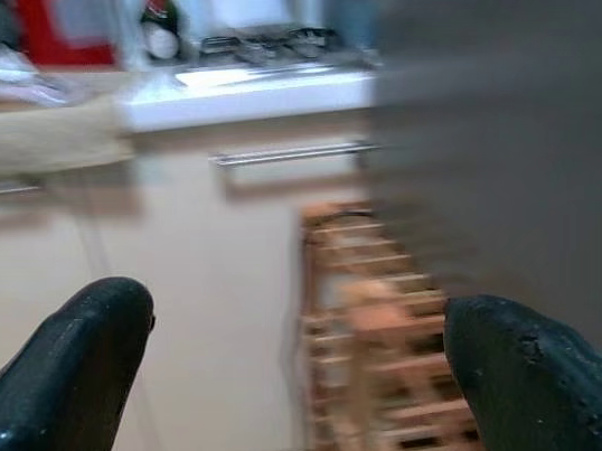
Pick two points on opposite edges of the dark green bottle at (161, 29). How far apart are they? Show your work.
Real size ≈ 7.0 cm
Edge pixels: (142, 31), (178, 28)
Size in the image = √((178 - 142)² + (31 - 28)²) = 36 px
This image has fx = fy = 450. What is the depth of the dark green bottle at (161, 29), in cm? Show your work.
Depth = focal length · real size / size in the image = 450 · 7.0 / 36 = 87.5 cm
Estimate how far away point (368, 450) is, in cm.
51.1
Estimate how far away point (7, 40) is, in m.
0.869
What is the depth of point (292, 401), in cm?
83.0
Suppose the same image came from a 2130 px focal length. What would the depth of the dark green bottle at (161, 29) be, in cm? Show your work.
Depth = focal length · real size / size in the image = 2130 · 7.0 / 36 = 414.2 cm
